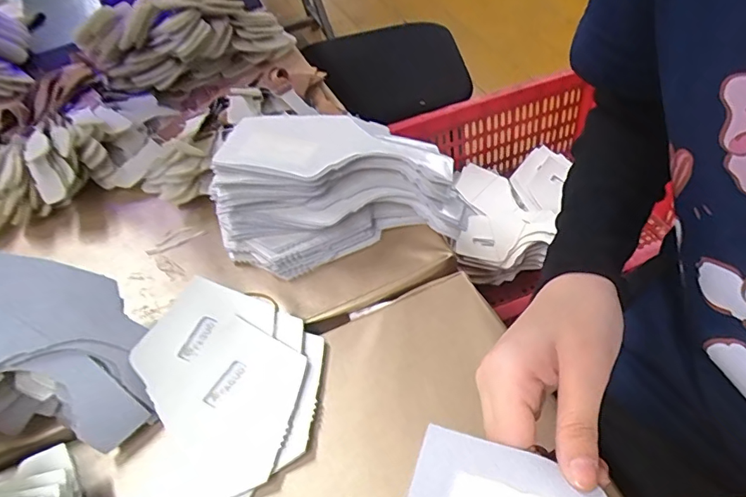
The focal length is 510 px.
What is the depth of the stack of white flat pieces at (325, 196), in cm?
43.1
